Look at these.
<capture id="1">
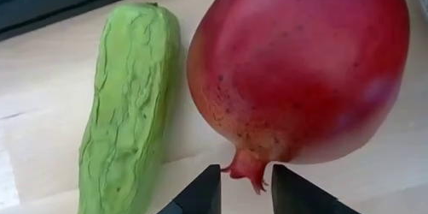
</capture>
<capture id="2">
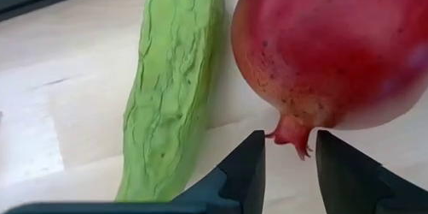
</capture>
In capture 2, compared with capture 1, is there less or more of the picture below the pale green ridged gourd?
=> more
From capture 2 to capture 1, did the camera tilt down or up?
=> up
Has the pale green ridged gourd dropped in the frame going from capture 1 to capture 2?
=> no
